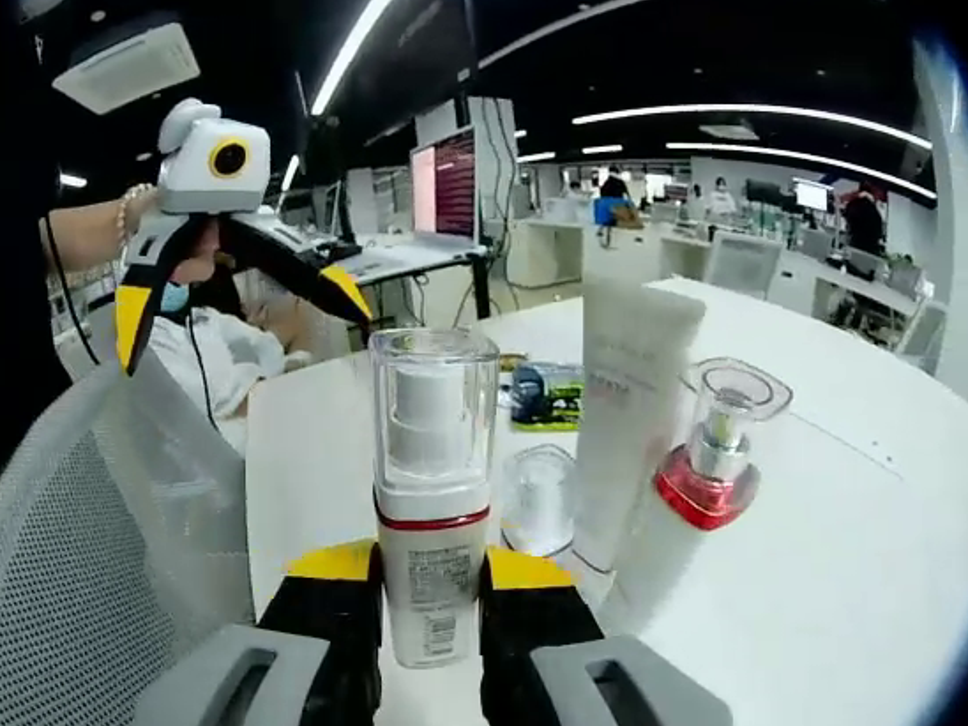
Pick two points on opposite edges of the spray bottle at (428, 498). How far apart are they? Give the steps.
Actual size ≈ 2.7 cm
Edges: (375, 500), (492, 496)
Size in the image = √((492 - 375)² + (500 - 496)²) = 117 px
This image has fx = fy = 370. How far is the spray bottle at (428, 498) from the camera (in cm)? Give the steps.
Depth = focal length × actual size / size in the image = 370 × 2.7 / 117 = 8.5 cm
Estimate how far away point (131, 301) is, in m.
0.14
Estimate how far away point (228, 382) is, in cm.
75.5
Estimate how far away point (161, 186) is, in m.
0.17
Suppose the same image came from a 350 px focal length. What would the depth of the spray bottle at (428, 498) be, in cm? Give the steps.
Depth = focal length × actual size / size in the image = 350 × 2.7 / 117 = 8.1 cm
